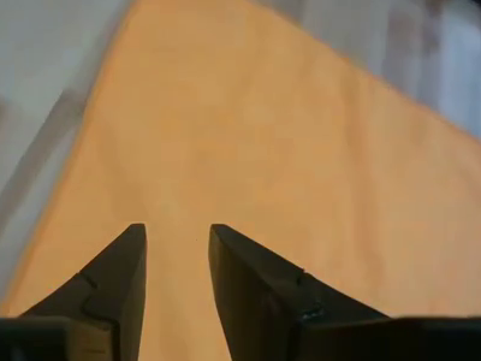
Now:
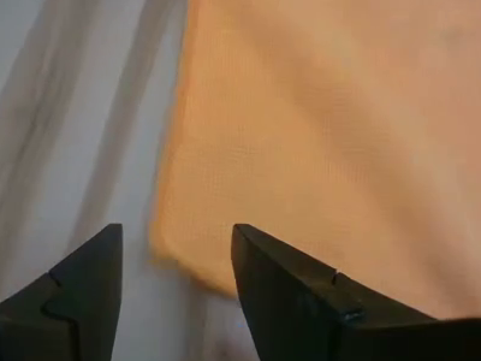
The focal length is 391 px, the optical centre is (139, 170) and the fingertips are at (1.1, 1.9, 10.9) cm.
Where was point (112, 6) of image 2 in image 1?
[13, 122]
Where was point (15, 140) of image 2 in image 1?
out of view
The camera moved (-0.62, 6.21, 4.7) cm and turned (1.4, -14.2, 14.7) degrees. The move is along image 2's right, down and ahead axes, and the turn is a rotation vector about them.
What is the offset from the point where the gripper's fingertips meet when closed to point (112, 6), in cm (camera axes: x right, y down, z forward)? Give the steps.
In image 1: (13, 122)
Lens distortion: small
Corrected for the turn = (13, 122) rotated by (-1.4, 14.2, -14.7) degrees = (107, 154)
Parallax in y = 154 - 6 = 148 px
Pixels from centre = 154 - 170 = -16 px
Depth = (focal length × move down - pixels from centre × move ahead) / parallax = (391 × 6.21 - (-16) × 4.7) / 148 = (2428.11 - (-75.2)) / 148 = 2503.31 / 148 = 16.9 cm
Right of the camera = (x - centre x) × depth / focal length = (112 - 139) × 16.9 / 391 = -1.2 cm
Down from the camera = (y - centre y) × depth / focal length = (6 - 170) × 16.9 / 391 = -7.1 cm
From the fingertips = (right, down, depth) - fingertips = (-1.2, -7.1, 16.9) - (1.1, 1.9, 10.9) = (-2.3, -9.0, 6.0) cm
Between the fingers? no
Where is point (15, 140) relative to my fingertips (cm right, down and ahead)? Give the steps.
In image 1: out of view, so can't triangulate
Estimated depth ≈ 14.4 cm
Right of the camera = (x - centre x) × depth / focal length = (15 - 139) × 14.4 / 391 = -4.6 cm
Down from the camera = (y - centre y) × depth / focal length = (140 - 170) × 14.4 / 391 = -1.1 cm
From the fingertips = (right, down, depth) - fingertips = (-4.6, -1.1, 14.4) - (1.1, 1.9, 10.9) = (-5.7, -3.0, 3.5) cm
Between the fingers? no
